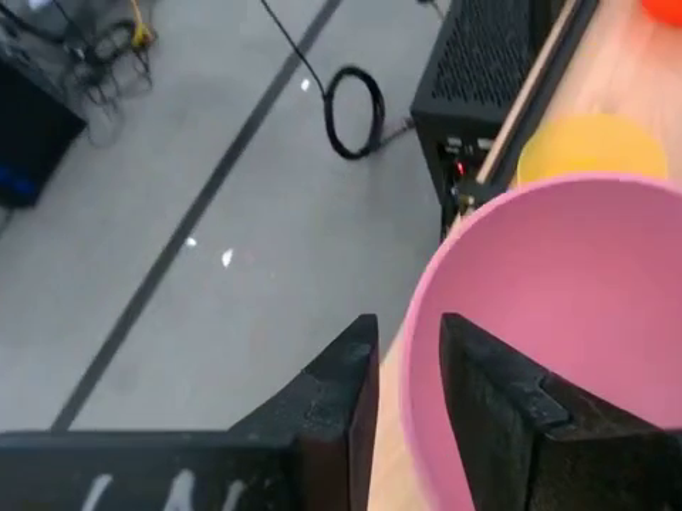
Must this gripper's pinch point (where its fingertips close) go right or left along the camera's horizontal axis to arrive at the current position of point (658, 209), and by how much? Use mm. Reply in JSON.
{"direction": "right", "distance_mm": 103}

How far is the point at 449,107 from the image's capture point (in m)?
0.818

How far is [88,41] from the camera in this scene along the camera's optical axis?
2.287 metres

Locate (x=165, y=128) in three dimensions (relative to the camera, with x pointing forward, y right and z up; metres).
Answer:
(1.933, -0.714, 0.520)

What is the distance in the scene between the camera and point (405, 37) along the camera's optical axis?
5.539 ft

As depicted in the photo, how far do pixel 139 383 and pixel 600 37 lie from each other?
153.6 centimetres

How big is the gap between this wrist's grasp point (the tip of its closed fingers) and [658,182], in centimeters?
12.3

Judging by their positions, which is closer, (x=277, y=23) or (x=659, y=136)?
(x=659, y=136)

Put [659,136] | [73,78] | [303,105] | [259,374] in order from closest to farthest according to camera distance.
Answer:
[659,136], [259,374], [303,105], [73,78]

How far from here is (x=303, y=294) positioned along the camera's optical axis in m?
1.434

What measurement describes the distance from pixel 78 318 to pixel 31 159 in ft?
2.481

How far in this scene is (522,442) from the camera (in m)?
0.061

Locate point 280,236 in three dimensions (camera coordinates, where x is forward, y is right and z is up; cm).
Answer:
(154.2, -19.6, 6.3)

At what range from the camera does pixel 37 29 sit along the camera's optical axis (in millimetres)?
2286

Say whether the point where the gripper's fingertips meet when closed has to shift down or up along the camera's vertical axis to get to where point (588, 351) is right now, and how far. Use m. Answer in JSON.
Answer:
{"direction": "down", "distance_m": 0.024}

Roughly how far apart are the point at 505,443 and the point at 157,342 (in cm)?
163.2

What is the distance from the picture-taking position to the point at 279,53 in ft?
6.187

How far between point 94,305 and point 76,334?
0.372ft

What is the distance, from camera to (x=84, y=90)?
2.206m

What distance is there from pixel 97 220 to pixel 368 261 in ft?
3.762

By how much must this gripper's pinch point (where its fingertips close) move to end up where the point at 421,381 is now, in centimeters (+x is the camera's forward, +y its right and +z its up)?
(4.2, 0.9, -2.2)

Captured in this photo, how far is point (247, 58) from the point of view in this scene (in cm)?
193.2

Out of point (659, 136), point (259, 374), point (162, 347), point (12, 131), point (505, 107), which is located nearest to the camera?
point (659, 136)

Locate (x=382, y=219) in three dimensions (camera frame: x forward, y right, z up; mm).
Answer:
(1435, 133, 113)

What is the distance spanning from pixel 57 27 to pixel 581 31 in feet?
8.612

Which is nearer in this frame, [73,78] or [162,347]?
[162,347]

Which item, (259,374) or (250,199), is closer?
(259,374)
